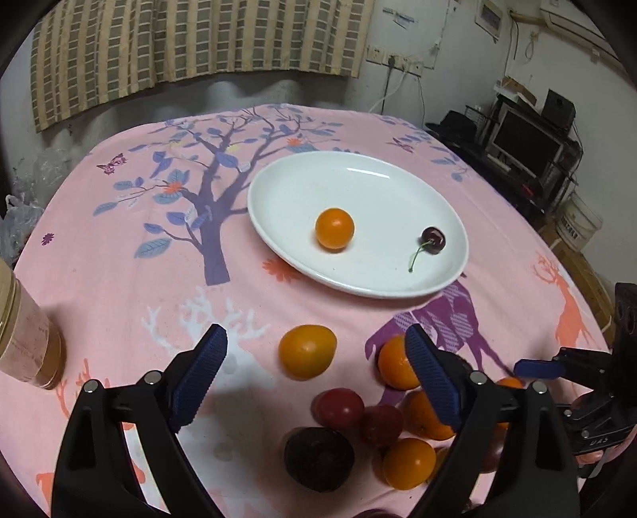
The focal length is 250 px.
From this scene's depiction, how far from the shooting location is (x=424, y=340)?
94 millimetres

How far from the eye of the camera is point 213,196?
0.919 ft

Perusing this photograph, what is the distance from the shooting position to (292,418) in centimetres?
14.2

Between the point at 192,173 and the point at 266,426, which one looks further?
the point at 192,173

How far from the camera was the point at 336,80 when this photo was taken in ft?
2.852

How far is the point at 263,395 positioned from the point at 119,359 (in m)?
0.122

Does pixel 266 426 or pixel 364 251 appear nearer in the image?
pixel 266 426

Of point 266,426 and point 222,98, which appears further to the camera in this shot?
point 222,98

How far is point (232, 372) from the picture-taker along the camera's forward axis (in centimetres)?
15.6

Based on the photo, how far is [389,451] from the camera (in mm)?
118

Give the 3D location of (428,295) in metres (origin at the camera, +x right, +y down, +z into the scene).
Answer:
(0.113, 0.033, 0.224)

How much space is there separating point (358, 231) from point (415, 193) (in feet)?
0.422

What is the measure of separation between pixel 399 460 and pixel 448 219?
277 mm

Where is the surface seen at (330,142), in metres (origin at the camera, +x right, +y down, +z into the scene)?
(0.029, -0.231, 0.432)

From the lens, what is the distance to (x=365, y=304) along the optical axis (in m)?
0.206

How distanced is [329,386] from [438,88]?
58.67 inches

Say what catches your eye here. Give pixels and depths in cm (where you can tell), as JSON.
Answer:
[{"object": "white plate", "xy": [358, 175], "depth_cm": 33.9}, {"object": "cherry", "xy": [433, 239], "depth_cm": 24.7}, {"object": "jar", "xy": [28, 339]}]

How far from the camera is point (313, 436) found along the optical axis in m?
0.120
